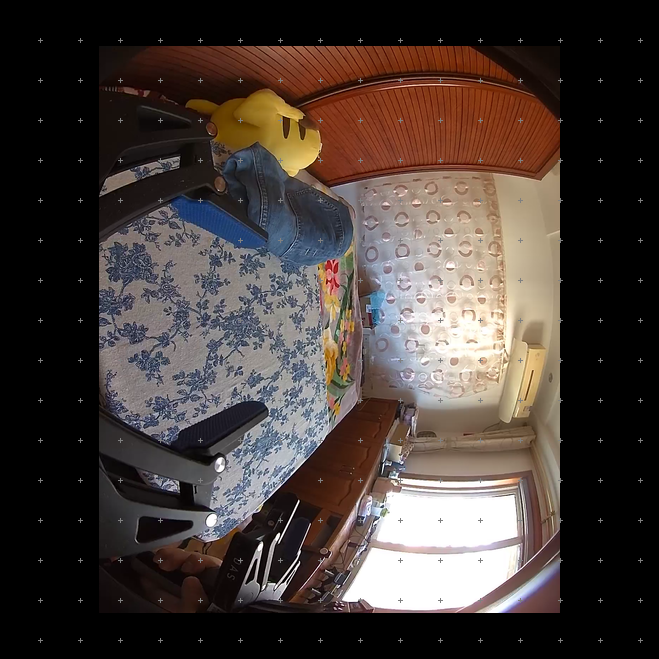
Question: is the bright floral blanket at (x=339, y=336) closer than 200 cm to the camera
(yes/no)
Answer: yes

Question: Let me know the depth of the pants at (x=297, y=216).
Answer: 31.3 cm

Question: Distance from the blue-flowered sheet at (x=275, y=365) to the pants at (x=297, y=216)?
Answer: 26.1 cm

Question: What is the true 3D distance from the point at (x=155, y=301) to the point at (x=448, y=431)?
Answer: 265.5 cm

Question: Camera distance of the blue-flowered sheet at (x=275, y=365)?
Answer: 39.5 cm

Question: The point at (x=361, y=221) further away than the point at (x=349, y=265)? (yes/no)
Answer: yes

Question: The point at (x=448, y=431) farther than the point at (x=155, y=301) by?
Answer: 173.0 cm

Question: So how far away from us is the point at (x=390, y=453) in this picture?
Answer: 158.2 cm

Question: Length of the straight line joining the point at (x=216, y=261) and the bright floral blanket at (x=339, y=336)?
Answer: 106.8 cm

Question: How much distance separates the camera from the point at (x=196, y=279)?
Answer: 24.4 cm

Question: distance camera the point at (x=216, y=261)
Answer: 27.0 cm

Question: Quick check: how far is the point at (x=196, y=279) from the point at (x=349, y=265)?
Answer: 118.8 cm

